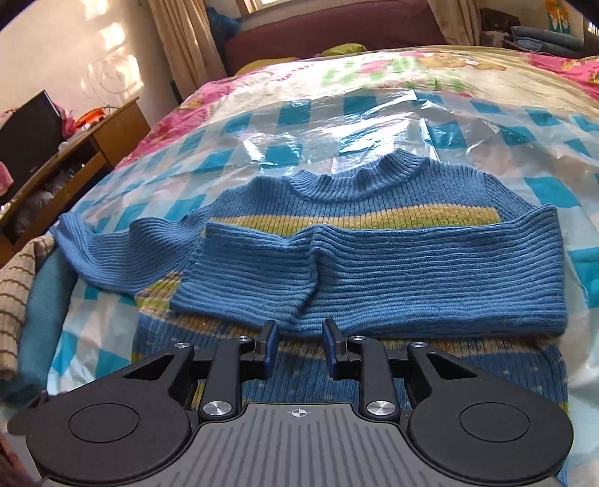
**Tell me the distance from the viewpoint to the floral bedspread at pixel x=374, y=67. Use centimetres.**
approx. 62.1 cm

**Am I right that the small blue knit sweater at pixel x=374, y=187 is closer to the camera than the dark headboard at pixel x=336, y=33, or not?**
yes

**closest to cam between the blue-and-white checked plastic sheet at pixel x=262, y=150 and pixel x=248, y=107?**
the blue-and-white checked plastic sheet at pixel x=262, y=150

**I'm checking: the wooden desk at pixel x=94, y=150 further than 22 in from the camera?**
yes

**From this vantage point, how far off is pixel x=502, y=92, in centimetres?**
approx. 38.3 cm

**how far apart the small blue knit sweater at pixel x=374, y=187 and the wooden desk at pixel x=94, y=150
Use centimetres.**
approx. 143.3 cm

